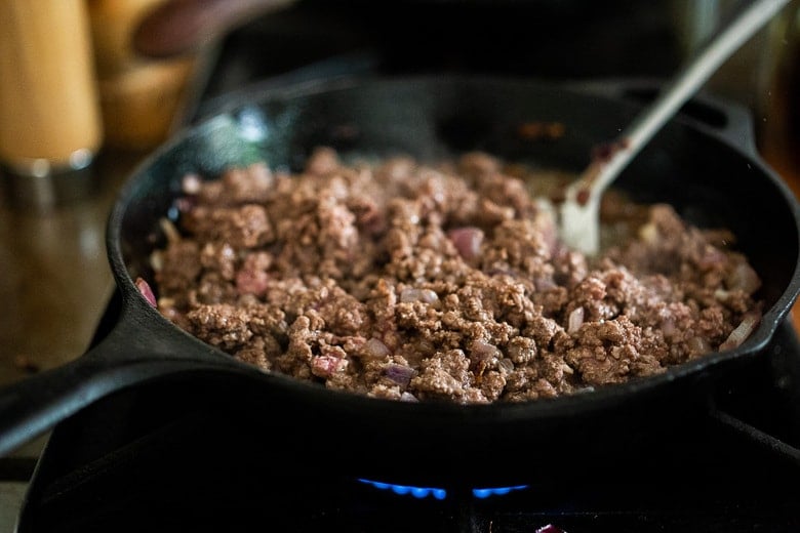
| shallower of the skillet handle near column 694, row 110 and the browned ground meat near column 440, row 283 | browned ground meat |
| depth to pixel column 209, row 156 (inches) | 22.9 |
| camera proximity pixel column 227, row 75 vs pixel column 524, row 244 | pixel column 524, row 244 |
